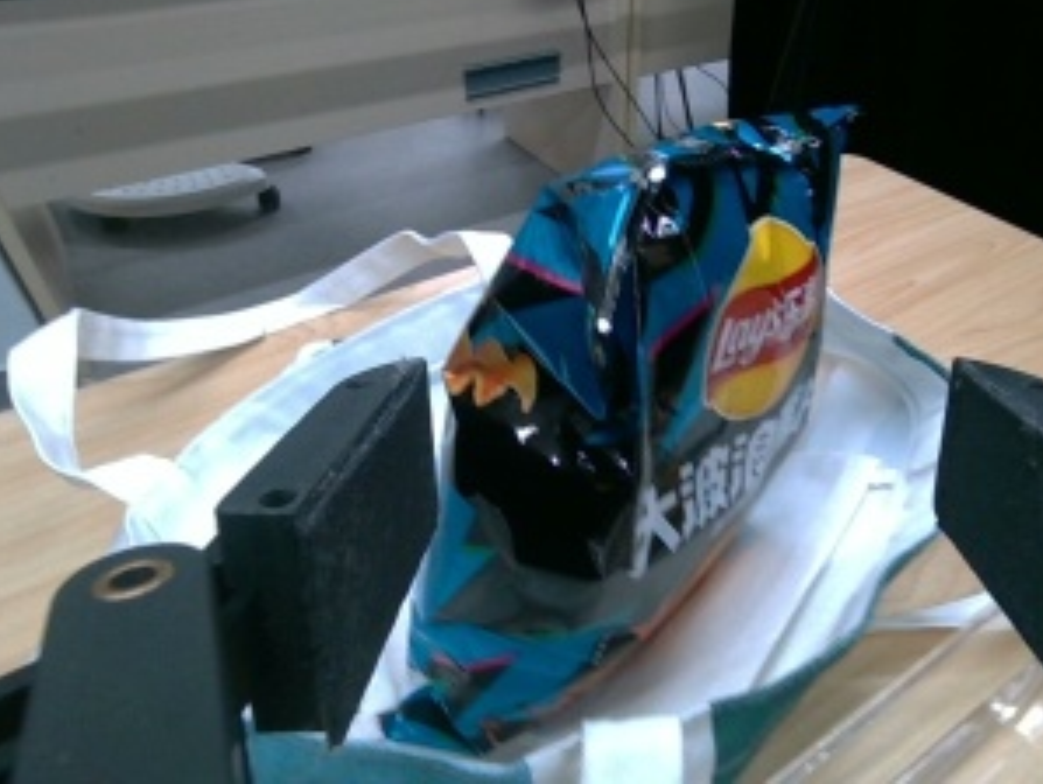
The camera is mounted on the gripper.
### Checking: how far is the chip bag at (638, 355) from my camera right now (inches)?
6.9 in from the camera.

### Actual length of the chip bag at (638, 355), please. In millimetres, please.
I'd say 154 mm.

